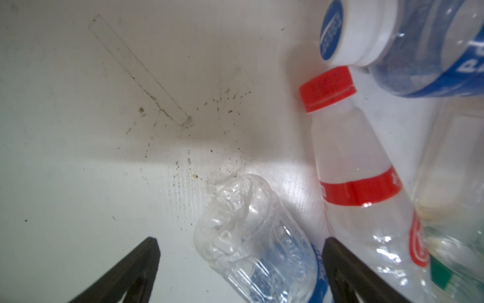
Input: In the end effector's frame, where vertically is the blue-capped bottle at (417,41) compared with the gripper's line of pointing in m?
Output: Up by 0.095 metres.
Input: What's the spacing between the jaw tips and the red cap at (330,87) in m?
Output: Roughly 0.097 metres.
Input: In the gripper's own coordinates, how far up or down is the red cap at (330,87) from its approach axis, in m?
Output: Up by 0.075 metres.
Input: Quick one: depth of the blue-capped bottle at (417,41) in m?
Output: Roughly 0.073 metres.
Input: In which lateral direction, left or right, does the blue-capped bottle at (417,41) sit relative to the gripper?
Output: Right.
